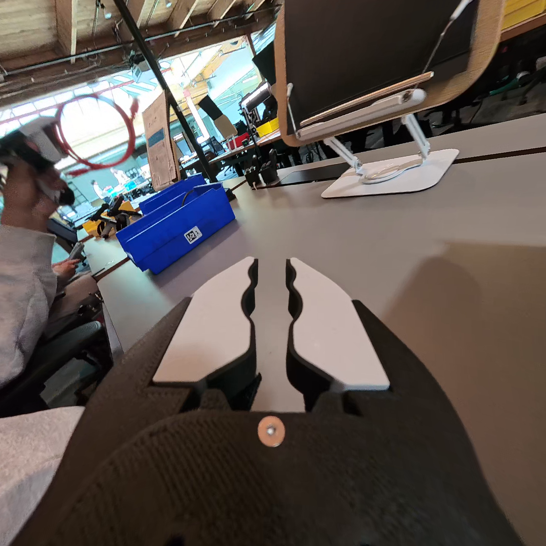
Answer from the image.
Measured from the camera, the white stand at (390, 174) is 0.450 meters away.
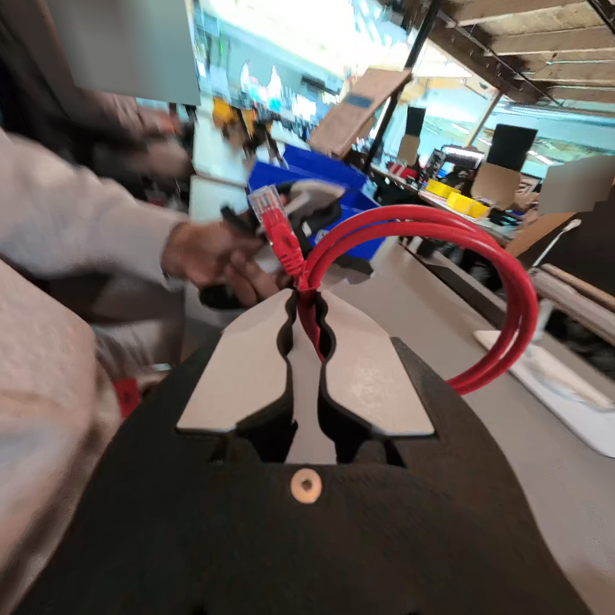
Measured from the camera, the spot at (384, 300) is 0.467 meters away.
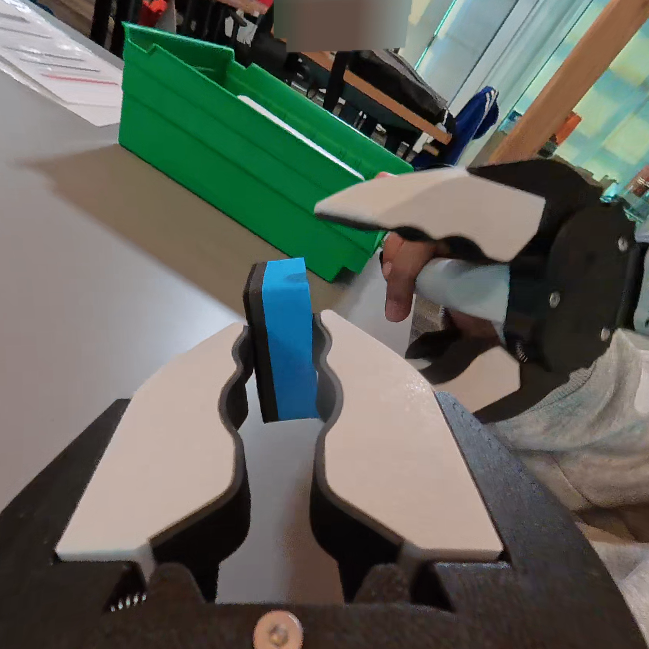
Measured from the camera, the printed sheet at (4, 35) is 0.482 meters away.
